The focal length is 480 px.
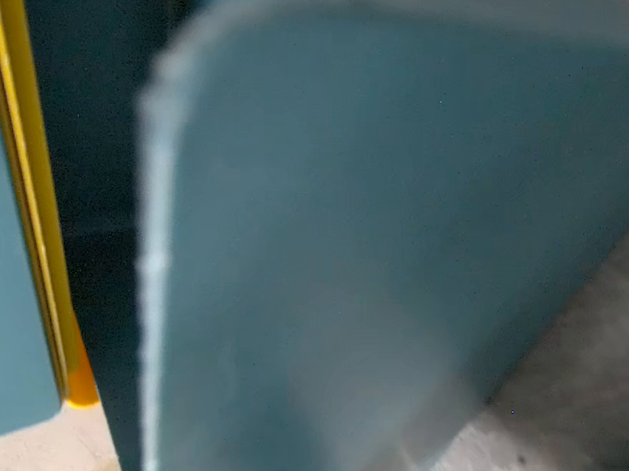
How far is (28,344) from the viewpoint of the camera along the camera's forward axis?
159 mm

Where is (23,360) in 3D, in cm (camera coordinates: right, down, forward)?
(-9.3, 3.9, 16.1)

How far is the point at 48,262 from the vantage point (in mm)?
150

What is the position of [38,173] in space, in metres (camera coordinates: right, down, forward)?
(-0.072, -0.014, 0.134)

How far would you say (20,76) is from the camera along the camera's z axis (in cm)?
12.1

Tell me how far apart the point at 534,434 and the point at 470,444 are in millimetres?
20

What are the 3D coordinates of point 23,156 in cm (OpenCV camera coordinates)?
(-7.2, -1.8, 12.9)

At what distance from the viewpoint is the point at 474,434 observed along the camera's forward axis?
0.104m

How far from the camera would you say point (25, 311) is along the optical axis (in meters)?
0.151

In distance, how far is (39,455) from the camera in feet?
1.758

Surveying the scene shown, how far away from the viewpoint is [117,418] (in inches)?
7.15

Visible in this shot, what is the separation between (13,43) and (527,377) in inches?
5.07

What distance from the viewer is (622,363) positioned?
73mm

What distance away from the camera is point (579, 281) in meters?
0.076
